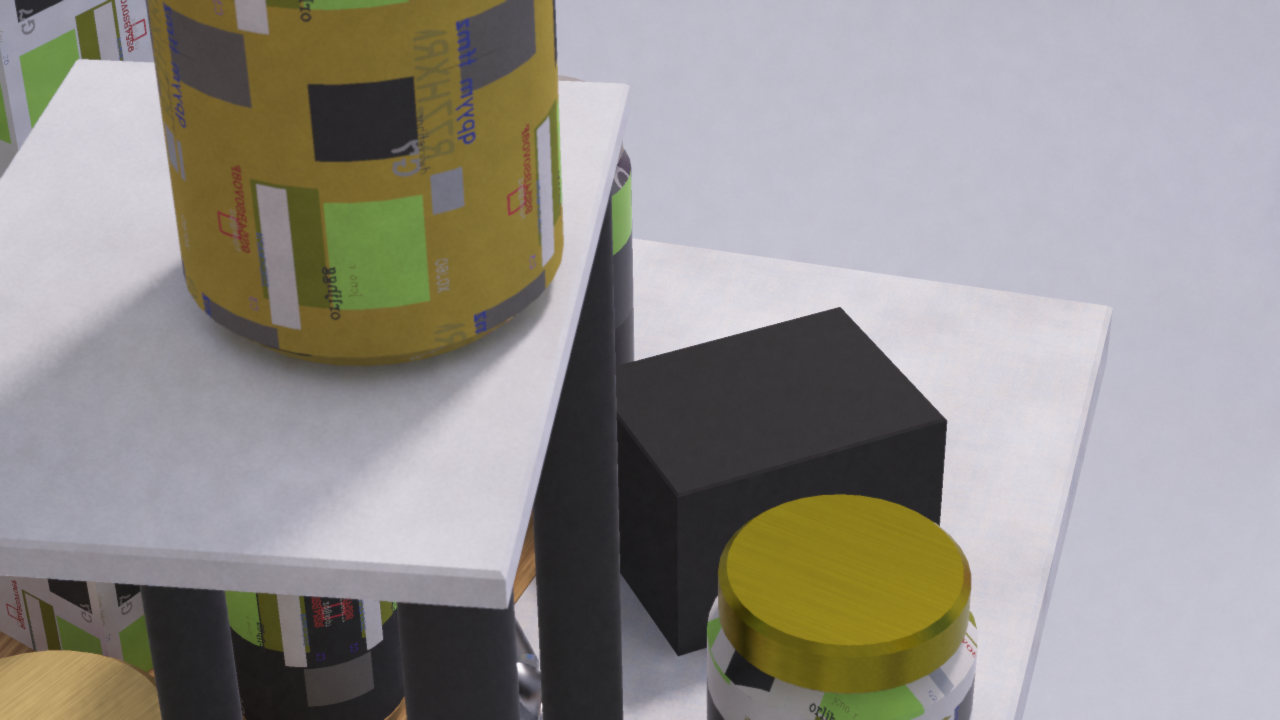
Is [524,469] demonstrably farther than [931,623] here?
No

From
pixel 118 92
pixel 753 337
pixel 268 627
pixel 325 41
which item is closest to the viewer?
pixel 325 41

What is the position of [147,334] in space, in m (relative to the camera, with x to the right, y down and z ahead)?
(-0.090, -0.005, 0.455)

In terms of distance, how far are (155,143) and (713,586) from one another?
0.304 metres

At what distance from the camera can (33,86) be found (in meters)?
0.652

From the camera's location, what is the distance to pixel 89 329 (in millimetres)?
456

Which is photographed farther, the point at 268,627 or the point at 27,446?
the point at 268,627

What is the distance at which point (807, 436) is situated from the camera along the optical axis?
2.508 feet

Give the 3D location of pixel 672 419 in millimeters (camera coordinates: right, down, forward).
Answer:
(10, 18, 773)

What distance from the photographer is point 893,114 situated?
9.496 feet

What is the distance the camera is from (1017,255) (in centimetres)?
264.0

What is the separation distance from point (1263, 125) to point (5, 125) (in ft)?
7.833

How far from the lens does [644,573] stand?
2.583ft

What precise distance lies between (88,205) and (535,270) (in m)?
0.101

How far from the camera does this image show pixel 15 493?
1.365 ft

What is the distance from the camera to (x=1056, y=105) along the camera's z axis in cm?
290.7

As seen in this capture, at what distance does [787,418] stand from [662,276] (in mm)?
196
